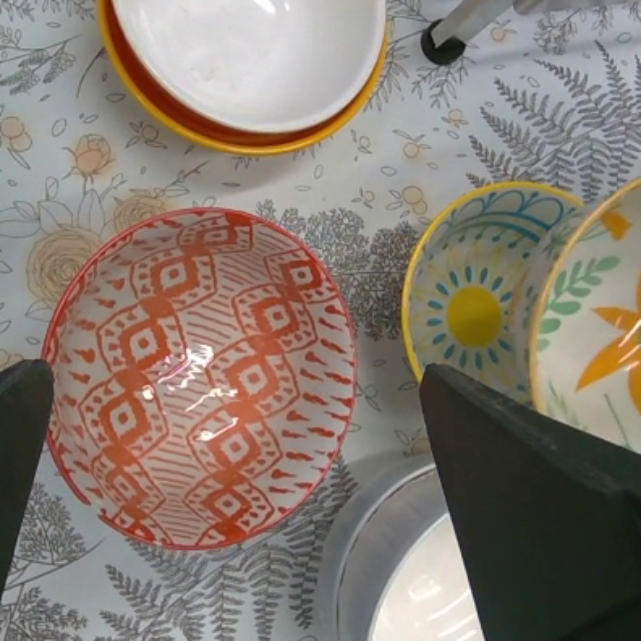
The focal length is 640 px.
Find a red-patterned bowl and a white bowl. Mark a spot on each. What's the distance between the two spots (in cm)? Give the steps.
Red-patterned bowl: pixel (198, 352), depth: about 26.4 cm
White bowl: pixel (248, 7), depth: about 29.5 cm
Offset in the image plane: about 16.0 cm
Depth offset = 29.5 - 26.4 = 3.1 cm
Total distance = sqrt(offset in the image plane^2 + depth offset^2) = sqrt(16.0^2 + 3.1^2) = 16.3 cm
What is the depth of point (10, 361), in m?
0.288
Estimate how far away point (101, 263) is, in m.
0.205
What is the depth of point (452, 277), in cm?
32.3
